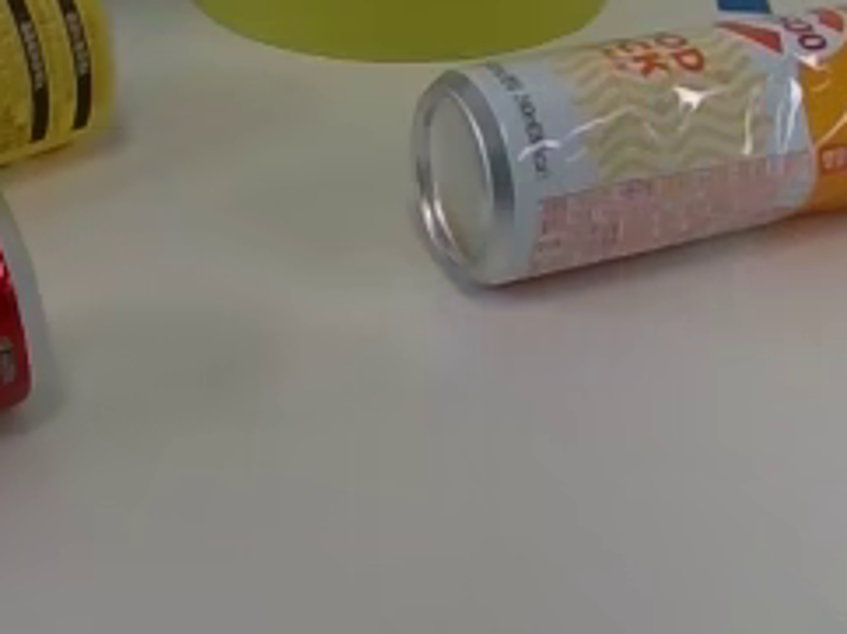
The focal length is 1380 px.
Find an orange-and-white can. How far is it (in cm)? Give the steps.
Pixel: (498, 173)
Edge pixels: (668, 32), (706, 235)
Apparent size = √((706 − 668)² + (235 − 32)²) = 207 px
Real size ≈ 5.0 cm
Distance from the camera = focal length × real size / apparent size = 1380 × 5.0 / 207 = 33.3 cm
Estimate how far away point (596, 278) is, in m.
0.348
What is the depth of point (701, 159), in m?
0.326
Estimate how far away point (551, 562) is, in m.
0.268
